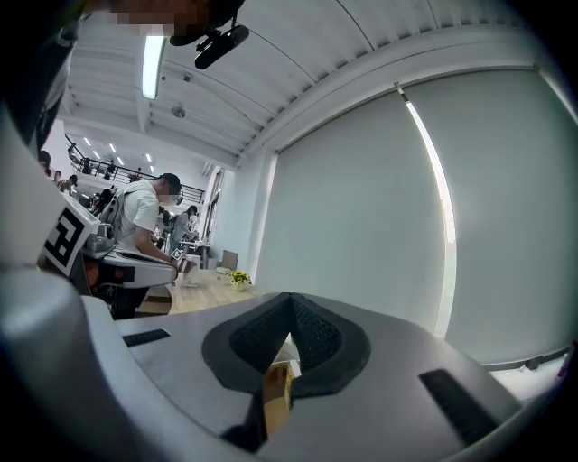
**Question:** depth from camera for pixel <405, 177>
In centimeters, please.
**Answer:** 71.7 centimeters

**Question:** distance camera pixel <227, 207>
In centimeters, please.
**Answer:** 268.4 centimeters

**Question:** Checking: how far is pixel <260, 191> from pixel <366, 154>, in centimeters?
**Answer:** 131.3 centimeters

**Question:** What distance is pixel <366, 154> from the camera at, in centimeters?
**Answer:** 94.0 centimeters

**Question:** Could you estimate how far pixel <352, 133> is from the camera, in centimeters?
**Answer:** 105.3 centimeters

